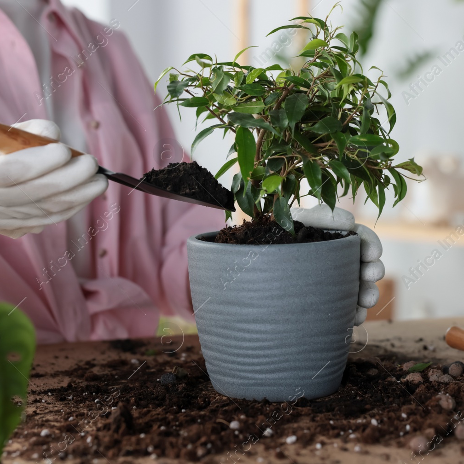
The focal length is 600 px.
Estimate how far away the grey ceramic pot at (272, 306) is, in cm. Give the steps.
Edges: (193, 305), (358, 305)
Real size ≈ 19.3 cm
Size in the image = 358 - 193 = 165 px
Distance from the camera = focal length * real size / size in the image = 600 * 19.3 / 165 = 70.2 cm
